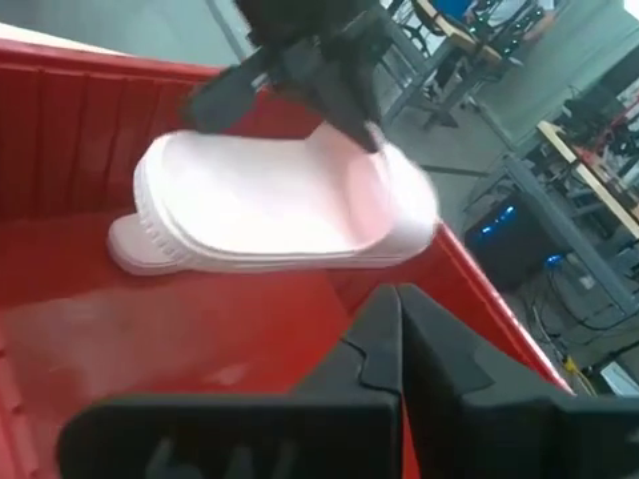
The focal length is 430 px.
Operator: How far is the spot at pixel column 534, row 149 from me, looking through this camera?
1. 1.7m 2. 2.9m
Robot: 2
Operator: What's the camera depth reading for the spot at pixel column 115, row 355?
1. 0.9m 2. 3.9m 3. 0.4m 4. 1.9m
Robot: 3
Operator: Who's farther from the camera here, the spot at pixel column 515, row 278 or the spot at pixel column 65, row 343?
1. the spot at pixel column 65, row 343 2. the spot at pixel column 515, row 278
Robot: 2
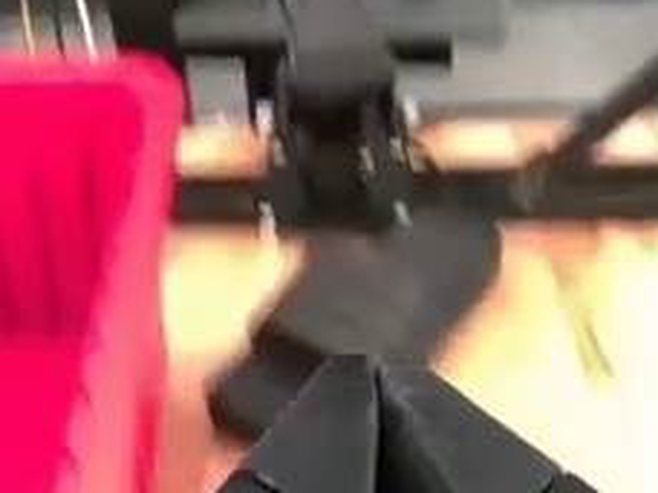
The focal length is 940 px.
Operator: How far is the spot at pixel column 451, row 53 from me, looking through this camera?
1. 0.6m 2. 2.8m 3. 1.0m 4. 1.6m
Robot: 3
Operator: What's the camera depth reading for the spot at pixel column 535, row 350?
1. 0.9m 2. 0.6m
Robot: 2
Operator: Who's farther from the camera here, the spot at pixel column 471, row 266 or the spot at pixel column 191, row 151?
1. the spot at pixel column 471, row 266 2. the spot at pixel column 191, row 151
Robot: 2
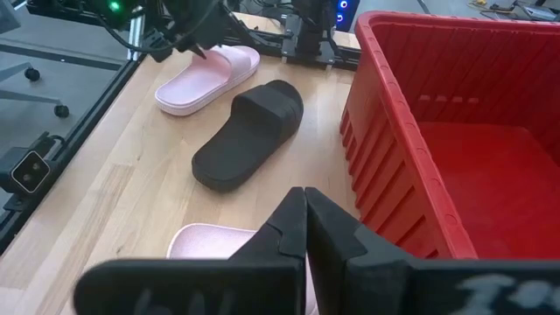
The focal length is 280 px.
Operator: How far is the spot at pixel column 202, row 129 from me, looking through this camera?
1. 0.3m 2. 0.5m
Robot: 2
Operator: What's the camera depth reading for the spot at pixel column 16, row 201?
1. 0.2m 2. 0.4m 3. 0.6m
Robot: 2
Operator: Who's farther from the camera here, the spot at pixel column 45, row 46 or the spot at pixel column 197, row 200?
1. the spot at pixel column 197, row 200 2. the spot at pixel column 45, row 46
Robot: 2
